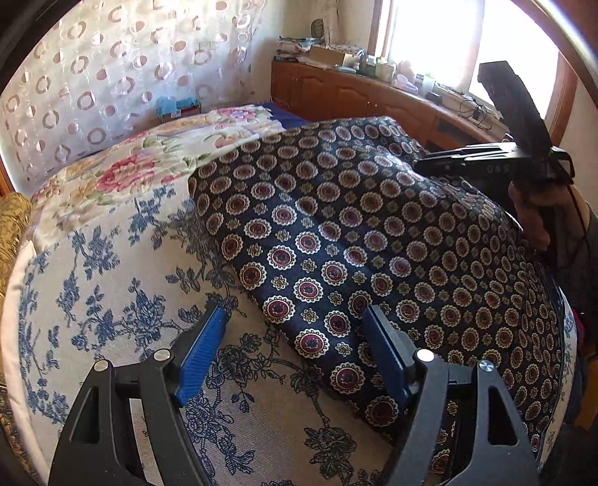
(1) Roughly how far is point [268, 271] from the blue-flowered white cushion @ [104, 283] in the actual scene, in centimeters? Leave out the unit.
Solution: 12.0
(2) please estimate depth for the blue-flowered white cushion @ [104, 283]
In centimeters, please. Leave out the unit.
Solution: 12.2
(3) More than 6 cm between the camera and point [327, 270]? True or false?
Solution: True
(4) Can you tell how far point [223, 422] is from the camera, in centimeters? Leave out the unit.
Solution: 8.7
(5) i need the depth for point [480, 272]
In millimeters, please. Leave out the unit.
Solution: 131
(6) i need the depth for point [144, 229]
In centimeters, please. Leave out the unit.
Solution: 15.5
